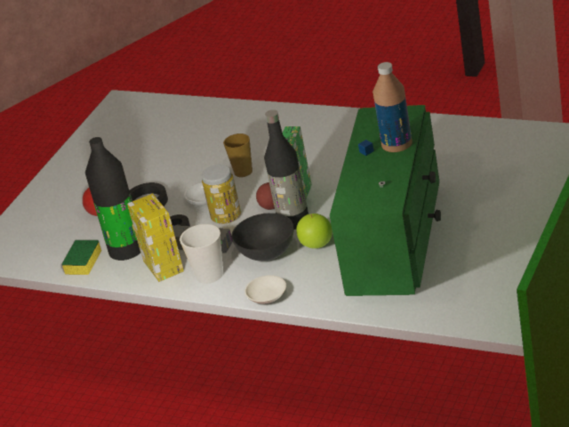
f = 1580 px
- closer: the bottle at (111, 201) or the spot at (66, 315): The bottle at (111, 201)
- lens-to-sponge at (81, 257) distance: 3.72 metres
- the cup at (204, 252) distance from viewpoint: 3.54 metres
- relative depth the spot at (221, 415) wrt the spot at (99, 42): -1.92 metres
